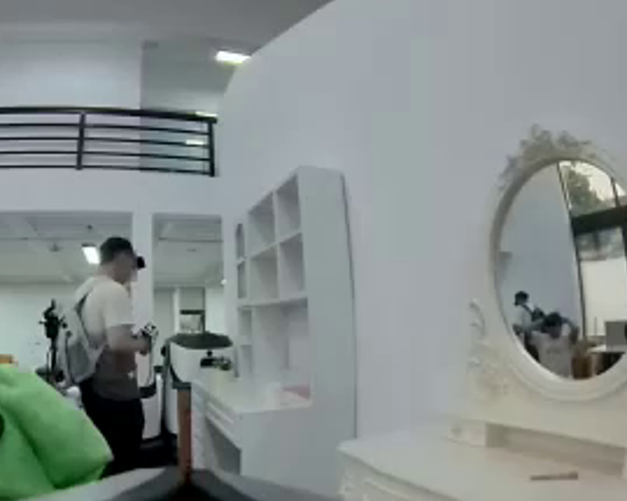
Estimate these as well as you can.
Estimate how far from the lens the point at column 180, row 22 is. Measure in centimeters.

429.4

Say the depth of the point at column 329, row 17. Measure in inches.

82.5

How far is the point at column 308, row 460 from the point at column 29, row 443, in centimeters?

163.5

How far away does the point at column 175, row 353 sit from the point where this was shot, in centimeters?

266.8

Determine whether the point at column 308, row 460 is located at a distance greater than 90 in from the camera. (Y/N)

N

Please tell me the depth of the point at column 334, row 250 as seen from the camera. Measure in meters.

1.853

